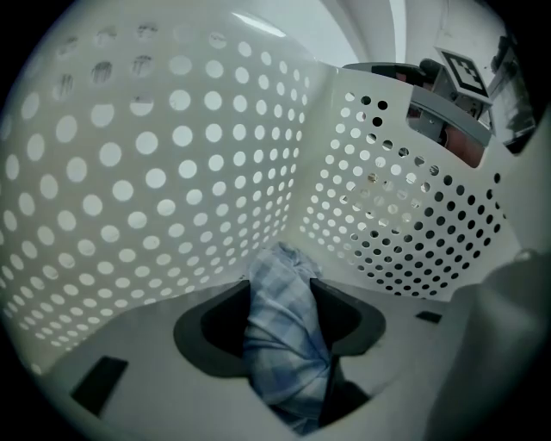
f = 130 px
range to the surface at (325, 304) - 71 mm
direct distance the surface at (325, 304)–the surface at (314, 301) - 12 mm
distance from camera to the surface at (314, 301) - 81 mm
